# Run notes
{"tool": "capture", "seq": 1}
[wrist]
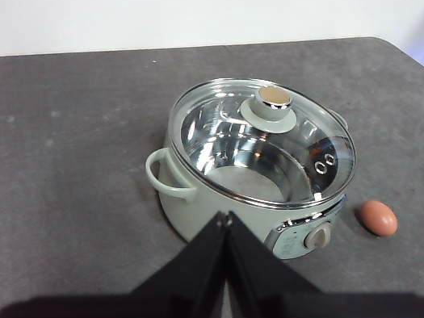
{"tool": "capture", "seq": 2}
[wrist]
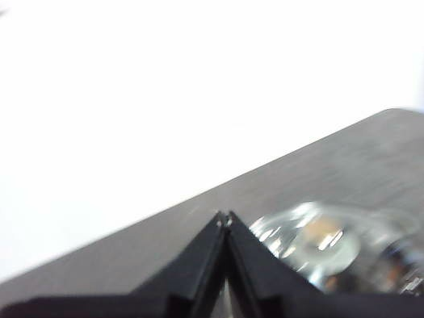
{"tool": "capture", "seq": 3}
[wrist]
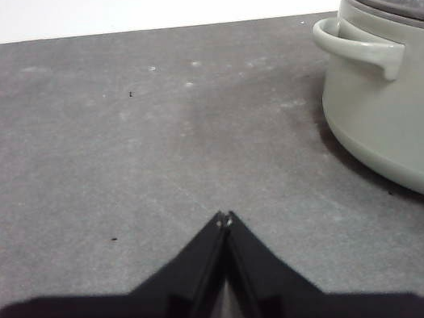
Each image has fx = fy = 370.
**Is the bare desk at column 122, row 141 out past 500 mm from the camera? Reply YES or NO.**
NO.

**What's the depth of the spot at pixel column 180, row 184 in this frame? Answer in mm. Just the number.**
321

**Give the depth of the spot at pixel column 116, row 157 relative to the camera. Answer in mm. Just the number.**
358

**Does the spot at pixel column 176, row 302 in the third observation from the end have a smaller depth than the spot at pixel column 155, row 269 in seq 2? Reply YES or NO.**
YES.

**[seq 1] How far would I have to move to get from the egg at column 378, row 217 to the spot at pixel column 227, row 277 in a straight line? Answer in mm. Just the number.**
482

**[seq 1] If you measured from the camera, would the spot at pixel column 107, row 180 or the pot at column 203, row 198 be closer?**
pot at column 203, row 198

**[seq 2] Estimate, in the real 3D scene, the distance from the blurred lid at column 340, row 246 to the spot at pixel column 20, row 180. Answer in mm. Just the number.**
555

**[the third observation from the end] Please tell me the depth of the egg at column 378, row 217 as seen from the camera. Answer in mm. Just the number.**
531

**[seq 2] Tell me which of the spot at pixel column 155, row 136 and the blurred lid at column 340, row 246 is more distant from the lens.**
spot at pixel column 155, row 136

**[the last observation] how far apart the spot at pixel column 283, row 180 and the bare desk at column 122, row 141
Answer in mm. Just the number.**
170

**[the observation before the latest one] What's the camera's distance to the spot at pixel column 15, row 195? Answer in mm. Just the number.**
674

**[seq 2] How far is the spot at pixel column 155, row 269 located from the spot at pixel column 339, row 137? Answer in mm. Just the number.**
633

